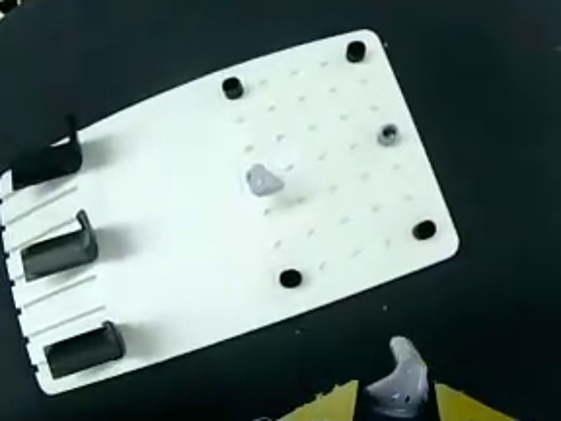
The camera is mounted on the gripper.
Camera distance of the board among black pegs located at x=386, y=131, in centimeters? around 23.4 centimeters
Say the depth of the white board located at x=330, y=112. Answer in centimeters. around 24.6 centimeters
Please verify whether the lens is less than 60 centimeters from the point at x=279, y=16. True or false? true
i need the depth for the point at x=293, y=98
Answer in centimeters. around 25.0 centimeters
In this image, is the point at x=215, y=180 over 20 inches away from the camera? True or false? false
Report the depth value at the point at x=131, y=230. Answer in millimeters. around 246 millimeters
